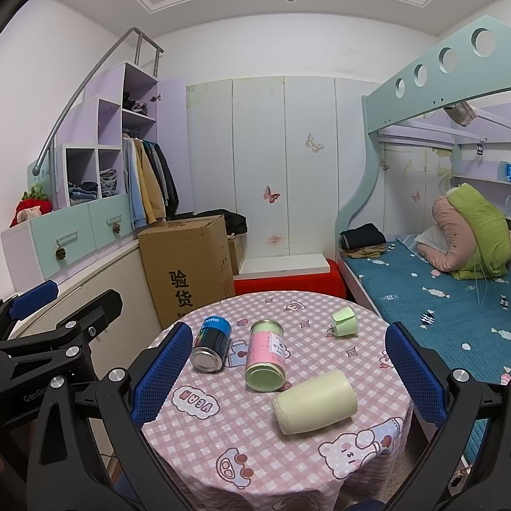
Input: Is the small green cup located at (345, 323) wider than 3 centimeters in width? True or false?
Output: true
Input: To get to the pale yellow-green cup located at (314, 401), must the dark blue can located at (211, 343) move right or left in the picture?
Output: right
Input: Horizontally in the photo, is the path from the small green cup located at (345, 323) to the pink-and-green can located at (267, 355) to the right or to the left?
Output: left
